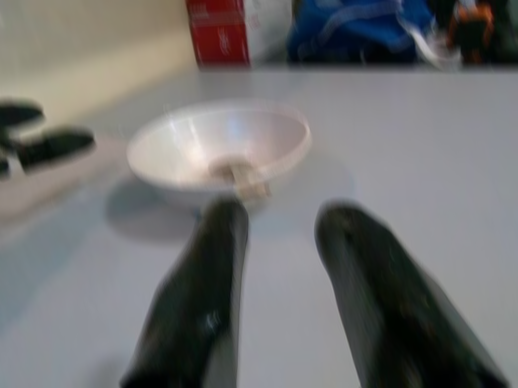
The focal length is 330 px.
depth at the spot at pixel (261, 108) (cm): 32.9
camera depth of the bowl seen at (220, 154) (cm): 34.6
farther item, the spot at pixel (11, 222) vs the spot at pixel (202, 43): spot at pixel (202, 43)
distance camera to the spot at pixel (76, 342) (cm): 20.2
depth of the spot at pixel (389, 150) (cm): 35.9
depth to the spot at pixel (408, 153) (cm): 34.9
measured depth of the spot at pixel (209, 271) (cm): 6.2
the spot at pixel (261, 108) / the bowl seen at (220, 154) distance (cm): 6.4
